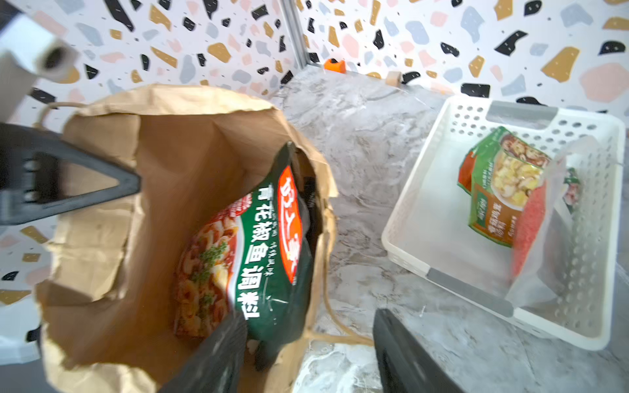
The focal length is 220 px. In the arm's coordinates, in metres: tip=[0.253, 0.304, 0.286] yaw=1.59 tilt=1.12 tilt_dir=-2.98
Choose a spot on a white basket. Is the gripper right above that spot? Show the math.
White basket: at (431, 242)
Where the gripper would land: (365, 354)
Error right in the picture ≈ 0.123 m
Error up in the picture ≈ 0.138 m
Picture right, in the arm's axes = (cos(yaw), sin(yaw)) = (cos(1.59), sin(1.59)) = (-0.019, 1.000)
Picture up, in the arm's axes = (-sin(yaw), cos(yaw)) = (-1.000, -0.019)
Move = error right · picture right + error up · picture up = 0.123 · (-0.019, 1.000) + 0.138 · (-1.000, -0.019) = (-0.140, 0.120) m
Target = tip + move = (0.253, 0.304) + (-0.140, 0.120) = (0.113, 0.424) m
Length of the move = √((-0.140)² + 0.120²) = 0.184 m
Lined up (within 0.02 m)? 0.184 ≥ 0.02, so no
